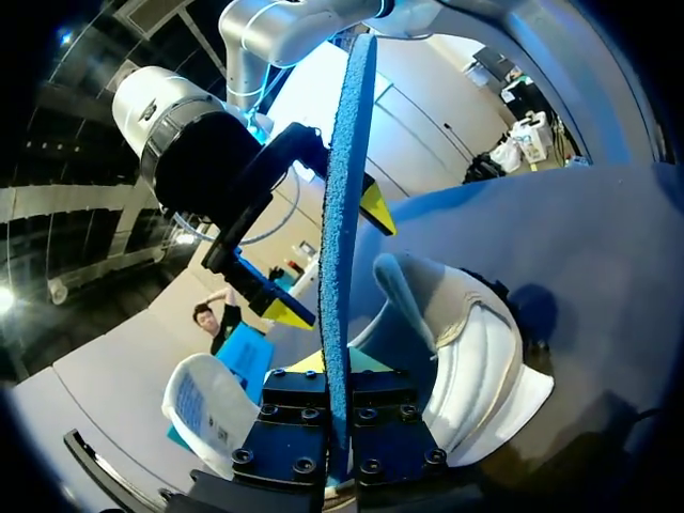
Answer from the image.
The camera is separated from the spot at (500, 154) by 1.5 metres.
From where the picture was taken, the spot at (482, 187) is about 0.3 metres away.
The distance between the camera and the spot at (385, 183) comes out to 2.0 metres.
The spot at (413, 143) appears at a camera distance of 1.9 metres.
Depth-wise, the spot at (308, 345) exceeds the spot at (255, 174) by 0.3 metres.
Looking through the camera, the spot at (285, 191) is about 2.1 metres away.
The distance from the spot at (255, 174) to the spot at (413, 143) is 2.2 metres.
